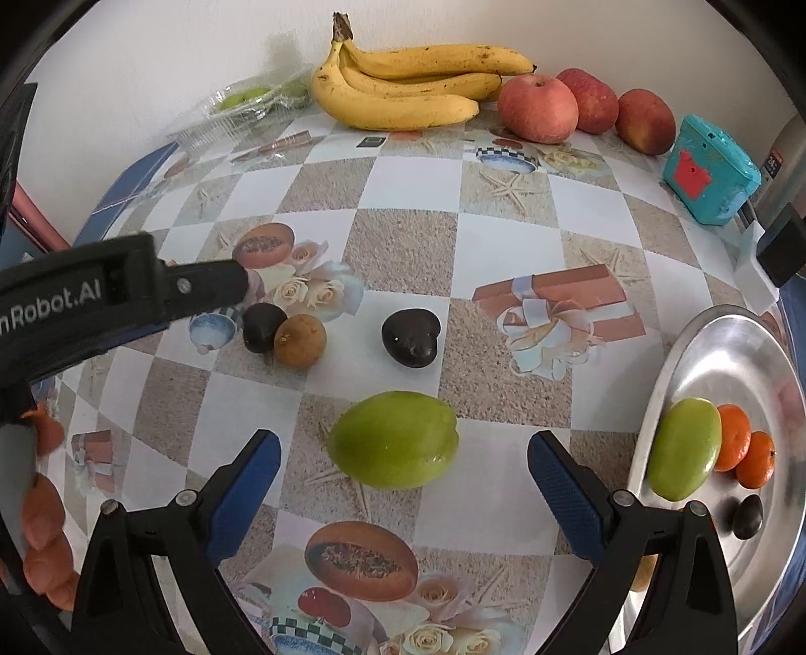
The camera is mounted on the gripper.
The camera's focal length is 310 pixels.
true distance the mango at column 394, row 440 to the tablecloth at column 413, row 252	4.3 inches.
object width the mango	2.0 inches.
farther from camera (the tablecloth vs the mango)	The tablecloth.
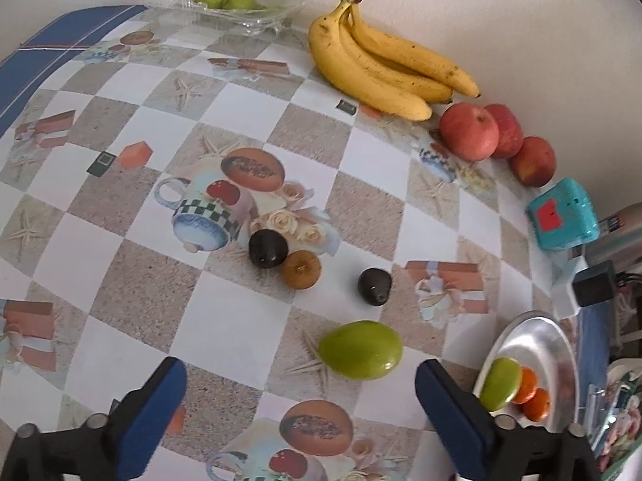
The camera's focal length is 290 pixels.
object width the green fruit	2.1 inches.
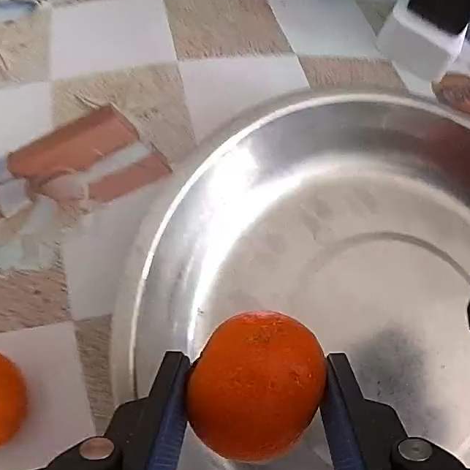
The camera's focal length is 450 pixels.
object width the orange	1.3 inches.
